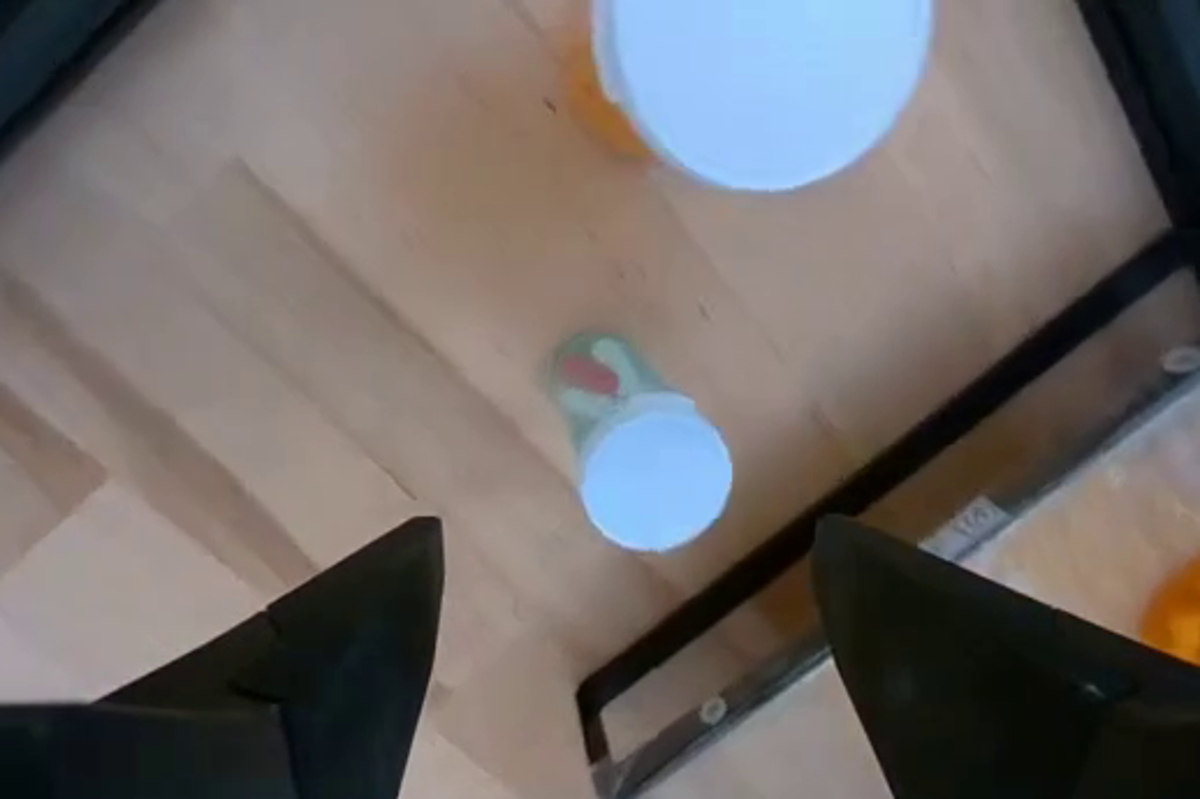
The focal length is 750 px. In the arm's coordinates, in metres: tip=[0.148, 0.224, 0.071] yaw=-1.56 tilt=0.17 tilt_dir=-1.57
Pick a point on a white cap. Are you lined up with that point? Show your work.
White cap: pixel (761, 84)
Spot straight below the gripper: (593, 495)
Gap right in the image: about 0.021 m
Gap up in the image: about 0.064 m
Image right, in the arm's axes = (cos(yaw), sin(yaw)) = (cos(-1.56), sin(-1.56)) = (0.011, -1.000)
Image up, in the arm's axes = (-sin(yaw), cos(yaw)) = (1.000, 0.011)
Move = gap right * image right + gap up * image up = 0.021 * (0.011, -1.000) + 0.064 * (1.000, 0.011) = (0.064, -0.020) m
Goal = tip + move = (0.148, 0.224) + (0.064, -0.020) = (0.212, 0.204) m
Length of the move = sqrt(0.064^2 + (-0.020)^2) = 0.067 m
Lined up (within 0.02 m)? 0.067 >= 0.02, so no
